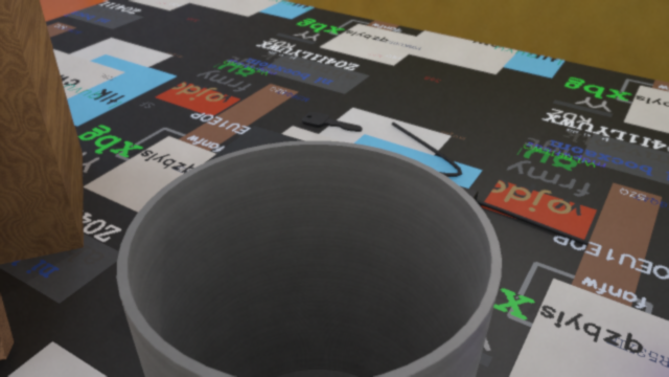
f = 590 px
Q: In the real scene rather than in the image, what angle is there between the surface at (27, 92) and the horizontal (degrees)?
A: 90 deg
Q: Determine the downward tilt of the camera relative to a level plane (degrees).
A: 35 deg
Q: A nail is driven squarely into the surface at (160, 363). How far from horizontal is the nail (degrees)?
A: 1 deg
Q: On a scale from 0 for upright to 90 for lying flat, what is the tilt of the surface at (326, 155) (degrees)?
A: 1 deg
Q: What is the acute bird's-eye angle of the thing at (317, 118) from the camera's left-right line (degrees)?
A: 24 deg
